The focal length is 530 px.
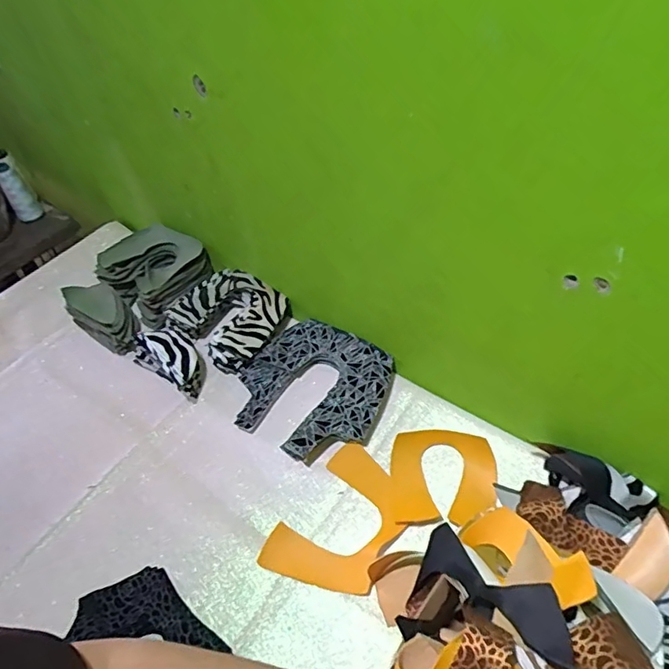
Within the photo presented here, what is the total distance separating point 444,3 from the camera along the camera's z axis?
0.398 metres

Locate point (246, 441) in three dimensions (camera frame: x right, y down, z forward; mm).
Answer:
(-114, 139, 690)

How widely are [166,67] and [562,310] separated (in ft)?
2.071

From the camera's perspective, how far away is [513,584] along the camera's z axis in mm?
433

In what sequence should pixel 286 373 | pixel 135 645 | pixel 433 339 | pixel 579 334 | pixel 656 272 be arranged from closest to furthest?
pixel 135 645 < pixel 656 272 < pixel 579 334 < pixel 433 339 < pixel 286 373

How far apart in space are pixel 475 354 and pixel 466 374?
0.043 meters

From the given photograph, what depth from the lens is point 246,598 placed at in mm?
569

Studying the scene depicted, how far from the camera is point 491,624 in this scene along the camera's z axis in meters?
0.417

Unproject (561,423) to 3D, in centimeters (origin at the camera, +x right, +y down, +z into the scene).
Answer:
(25.5, 10.0, 59.7)

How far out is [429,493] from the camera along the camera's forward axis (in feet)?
2.020

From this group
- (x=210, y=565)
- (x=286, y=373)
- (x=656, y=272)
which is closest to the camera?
(x=656, y=272)

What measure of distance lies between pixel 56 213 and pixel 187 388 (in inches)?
24.66

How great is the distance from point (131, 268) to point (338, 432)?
45.8 cm

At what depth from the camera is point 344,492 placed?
63.6 cm

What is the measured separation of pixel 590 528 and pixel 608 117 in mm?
398

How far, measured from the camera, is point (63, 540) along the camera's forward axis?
0.627m

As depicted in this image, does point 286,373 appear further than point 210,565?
Yes

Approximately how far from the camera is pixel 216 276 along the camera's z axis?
848 millimetres

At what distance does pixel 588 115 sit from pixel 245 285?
21.79 inches

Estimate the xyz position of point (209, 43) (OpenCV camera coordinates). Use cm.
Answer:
(-17.4, -40.3, 73.7)

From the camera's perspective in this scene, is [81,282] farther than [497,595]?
Yes

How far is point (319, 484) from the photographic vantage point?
646mm
